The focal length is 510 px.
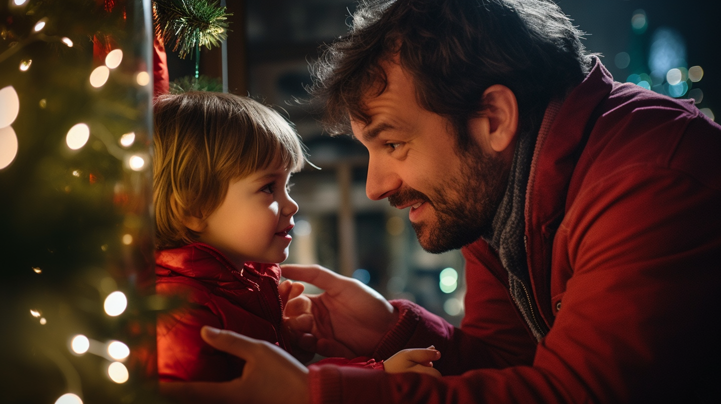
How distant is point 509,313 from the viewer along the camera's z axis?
124 cm

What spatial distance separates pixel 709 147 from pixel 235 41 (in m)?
1.37

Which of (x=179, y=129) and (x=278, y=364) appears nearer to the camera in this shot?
(x=278, y=364)

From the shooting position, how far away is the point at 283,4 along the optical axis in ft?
12.1

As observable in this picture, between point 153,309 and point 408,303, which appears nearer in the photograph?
point 153,309

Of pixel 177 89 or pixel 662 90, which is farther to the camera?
pixel 662 90

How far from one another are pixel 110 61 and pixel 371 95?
597 mm

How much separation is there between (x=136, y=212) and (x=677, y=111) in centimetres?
83

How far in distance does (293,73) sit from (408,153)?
2.83 m

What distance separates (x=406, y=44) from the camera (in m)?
1.09

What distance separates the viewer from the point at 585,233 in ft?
2.58

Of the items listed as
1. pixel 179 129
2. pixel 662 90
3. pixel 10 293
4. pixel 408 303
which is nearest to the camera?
pixel 10 293

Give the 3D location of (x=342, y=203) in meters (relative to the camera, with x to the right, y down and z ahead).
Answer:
(-0.14, 0.01, 3.79)

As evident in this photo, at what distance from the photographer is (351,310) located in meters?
1.16

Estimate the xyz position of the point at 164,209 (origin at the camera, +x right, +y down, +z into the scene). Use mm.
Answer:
(-383, 15, 990)

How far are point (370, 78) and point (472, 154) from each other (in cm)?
28

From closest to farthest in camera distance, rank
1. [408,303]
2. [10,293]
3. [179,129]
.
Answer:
[10,293] → [179,129] → [408,303]

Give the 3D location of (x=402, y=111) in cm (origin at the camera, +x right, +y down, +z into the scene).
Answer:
(9, -19, 107)

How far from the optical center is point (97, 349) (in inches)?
22.4

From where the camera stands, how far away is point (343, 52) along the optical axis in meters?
1.20

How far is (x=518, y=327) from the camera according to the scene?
1.22m

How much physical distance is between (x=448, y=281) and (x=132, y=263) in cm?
341

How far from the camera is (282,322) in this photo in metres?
1.08
